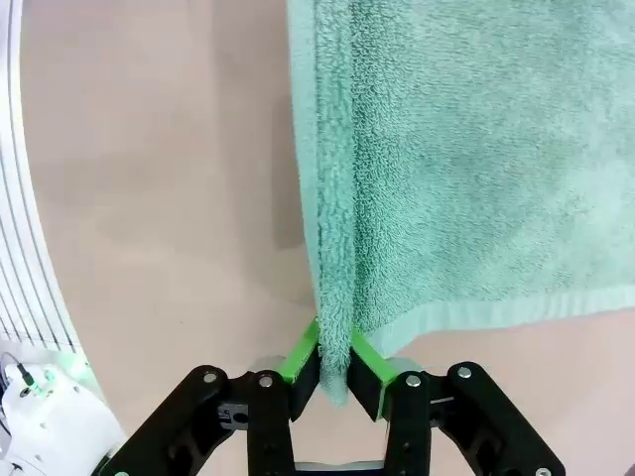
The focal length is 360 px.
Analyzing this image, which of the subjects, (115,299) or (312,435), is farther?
(312,435)

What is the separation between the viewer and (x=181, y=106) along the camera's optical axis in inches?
5.43

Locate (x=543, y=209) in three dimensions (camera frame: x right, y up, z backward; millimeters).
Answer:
(101, 16, -139)

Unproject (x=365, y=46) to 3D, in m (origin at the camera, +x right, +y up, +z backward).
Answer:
(0.017, 0.072, -0.115)

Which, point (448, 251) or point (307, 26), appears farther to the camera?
point (448, 251)

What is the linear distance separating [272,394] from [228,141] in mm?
102

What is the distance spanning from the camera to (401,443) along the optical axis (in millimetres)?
78

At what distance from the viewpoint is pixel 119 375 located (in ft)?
0.662

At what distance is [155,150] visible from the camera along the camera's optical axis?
0.145m

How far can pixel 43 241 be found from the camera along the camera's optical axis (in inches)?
12.58

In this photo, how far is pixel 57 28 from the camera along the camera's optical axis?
118 mm

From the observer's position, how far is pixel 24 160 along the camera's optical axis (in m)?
0.283

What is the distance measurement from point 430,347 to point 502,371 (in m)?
0.060

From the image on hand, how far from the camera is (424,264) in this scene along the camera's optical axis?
0.154m

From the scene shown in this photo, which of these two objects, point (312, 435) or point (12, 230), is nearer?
point (312, 435)

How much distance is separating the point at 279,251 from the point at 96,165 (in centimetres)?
10.0

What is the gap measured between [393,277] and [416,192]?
38 mm

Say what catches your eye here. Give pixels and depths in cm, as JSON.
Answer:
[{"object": "mint green towel", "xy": [476, 169], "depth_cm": 13.4}, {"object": "tan table", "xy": [160, 198], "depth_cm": 15.4}]
